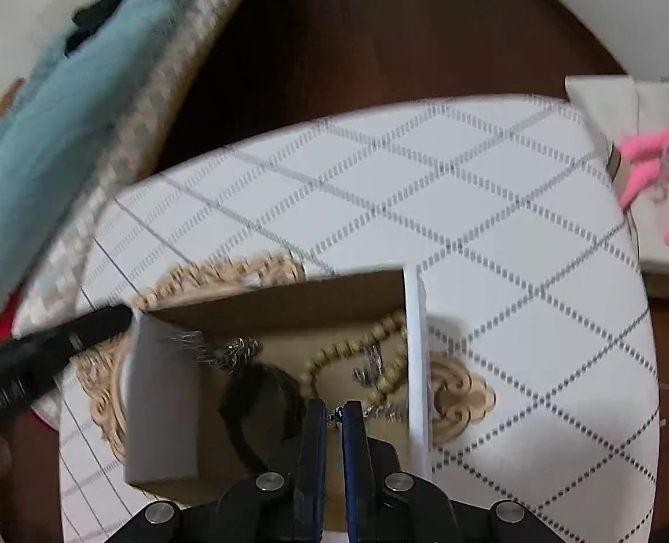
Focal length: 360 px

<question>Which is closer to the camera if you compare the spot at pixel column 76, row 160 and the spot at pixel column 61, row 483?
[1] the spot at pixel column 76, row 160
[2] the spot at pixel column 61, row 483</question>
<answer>2</answer>
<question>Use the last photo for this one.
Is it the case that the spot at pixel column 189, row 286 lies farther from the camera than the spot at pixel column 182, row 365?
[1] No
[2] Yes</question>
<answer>2</answer>
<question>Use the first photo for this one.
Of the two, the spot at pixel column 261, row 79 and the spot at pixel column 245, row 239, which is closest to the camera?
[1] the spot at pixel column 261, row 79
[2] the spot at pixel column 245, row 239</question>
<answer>2</answer>
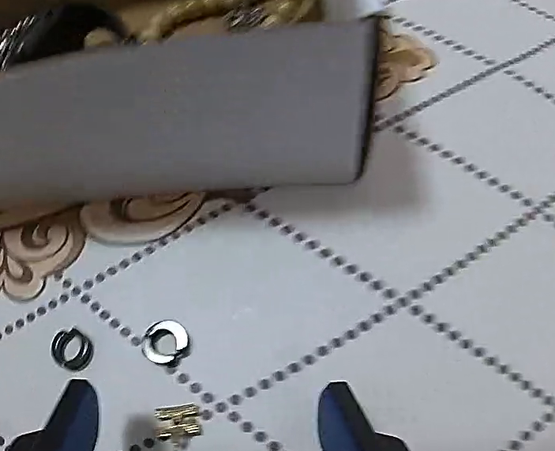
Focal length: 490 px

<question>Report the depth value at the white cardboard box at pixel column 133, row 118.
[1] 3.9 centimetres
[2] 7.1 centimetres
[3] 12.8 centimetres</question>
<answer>3</answer>
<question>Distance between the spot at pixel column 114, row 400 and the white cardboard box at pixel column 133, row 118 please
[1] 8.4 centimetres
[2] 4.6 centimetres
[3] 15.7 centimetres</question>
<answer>1</answer>
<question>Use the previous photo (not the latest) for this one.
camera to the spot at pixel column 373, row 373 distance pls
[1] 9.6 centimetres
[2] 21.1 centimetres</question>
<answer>2</answer>
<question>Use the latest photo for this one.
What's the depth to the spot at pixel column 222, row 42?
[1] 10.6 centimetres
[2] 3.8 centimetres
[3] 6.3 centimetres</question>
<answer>1</answer>
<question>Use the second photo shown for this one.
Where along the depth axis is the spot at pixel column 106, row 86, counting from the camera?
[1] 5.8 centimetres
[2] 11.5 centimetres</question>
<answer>2</answer>
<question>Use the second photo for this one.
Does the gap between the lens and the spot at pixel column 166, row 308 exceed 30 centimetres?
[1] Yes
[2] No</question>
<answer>2</answer>
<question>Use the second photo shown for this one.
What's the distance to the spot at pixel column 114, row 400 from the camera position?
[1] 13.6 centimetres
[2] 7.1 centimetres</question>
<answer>1</answer>
